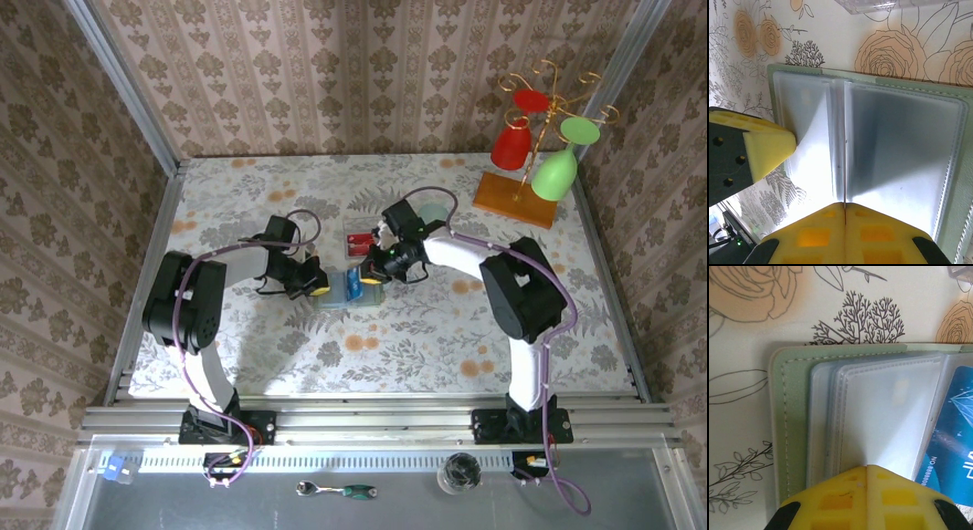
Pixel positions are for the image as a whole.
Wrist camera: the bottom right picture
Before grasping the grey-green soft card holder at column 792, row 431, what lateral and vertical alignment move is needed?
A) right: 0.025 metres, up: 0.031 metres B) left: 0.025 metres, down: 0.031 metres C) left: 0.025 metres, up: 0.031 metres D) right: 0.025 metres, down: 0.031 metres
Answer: C)
